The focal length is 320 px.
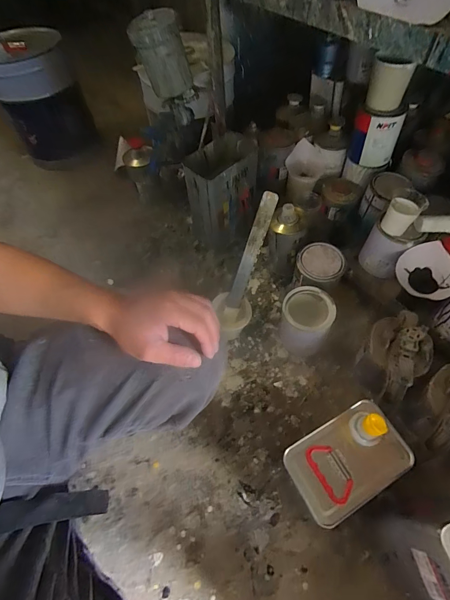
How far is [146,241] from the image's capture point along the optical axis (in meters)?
0.928

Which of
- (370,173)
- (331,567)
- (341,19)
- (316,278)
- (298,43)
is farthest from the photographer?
(298,43)

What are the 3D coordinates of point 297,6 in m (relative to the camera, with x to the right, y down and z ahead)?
(0.114, -0.465, 0.485)

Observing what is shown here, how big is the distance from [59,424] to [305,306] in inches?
20.56

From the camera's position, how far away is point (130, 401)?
387mm

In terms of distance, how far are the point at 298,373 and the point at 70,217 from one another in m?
0.809

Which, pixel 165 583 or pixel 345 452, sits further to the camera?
pixel 165 583

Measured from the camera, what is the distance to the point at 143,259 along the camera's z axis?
90.2 cm

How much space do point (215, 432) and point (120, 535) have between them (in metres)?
0.235

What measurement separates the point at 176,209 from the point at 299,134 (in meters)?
0.413

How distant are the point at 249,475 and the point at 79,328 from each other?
43.8 cm

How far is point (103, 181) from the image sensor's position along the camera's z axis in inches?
43.20

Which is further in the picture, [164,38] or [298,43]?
[298,43]

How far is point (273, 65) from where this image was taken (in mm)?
1064

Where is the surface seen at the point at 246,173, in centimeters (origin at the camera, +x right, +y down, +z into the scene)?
(5.1, -30.5, 75.8)

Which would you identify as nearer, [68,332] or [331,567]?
[68,332]

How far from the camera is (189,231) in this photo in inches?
37.56

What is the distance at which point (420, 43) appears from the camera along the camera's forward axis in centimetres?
39.4

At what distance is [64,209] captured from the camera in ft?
3.327

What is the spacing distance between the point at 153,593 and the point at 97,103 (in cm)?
166.3

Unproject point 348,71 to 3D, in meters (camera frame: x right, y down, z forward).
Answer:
(0.310, -0.572, 0.772)

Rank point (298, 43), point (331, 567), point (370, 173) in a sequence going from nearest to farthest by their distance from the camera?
point (331, 567), point (370, 173), point (298, 43)

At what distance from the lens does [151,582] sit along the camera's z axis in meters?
0.564
